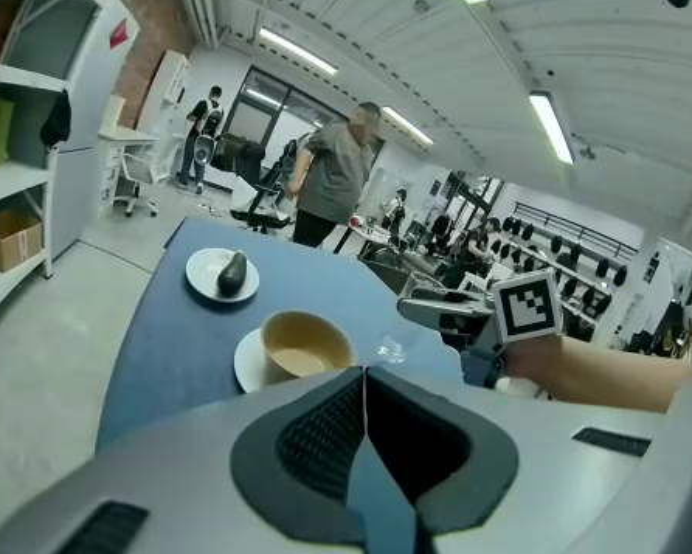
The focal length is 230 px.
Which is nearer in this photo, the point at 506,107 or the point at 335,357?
the point at 335,357

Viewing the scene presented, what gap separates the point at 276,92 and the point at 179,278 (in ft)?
17.307

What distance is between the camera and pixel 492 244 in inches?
131.18

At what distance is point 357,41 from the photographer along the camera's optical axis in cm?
216.1

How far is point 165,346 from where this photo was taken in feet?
0.744

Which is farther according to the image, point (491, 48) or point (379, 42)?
point (379, 42)

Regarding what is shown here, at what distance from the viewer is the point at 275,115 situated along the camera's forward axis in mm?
4099

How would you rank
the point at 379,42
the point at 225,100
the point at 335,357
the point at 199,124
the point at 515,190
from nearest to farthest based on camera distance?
the point at 335,357 → the point at 379,42 → the point at 199,124 → the point at 225,100 → the point at 515,190

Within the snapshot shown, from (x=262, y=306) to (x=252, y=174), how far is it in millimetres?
2173

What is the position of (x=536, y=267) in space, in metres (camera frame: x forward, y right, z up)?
(2.747, 2.681, 0.078)

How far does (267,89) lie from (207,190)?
240.9 centimetres

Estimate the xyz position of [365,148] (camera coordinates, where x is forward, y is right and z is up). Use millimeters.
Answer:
(1550, 135, 938)

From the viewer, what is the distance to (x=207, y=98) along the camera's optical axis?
128.10 inches

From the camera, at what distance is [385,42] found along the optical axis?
200.1 centimetres

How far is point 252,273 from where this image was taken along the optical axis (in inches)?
16.50

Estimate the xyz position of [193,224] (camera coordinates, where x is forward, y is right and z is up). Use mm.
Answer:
(516, -378, 123)

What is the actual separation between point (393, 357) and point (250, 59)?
541.5 cm

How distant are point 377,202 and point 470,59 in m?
3.138

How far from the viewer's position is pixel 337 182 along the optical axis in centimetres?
151.3

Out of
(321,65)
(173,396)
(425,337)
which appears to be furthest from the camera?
(321,65)

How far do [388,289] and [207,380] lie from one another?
1.933ft

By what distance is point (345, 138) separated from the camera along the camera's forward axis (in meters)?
1.439

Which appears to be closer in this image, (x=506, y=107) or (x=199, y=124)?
(x=506, y=107)
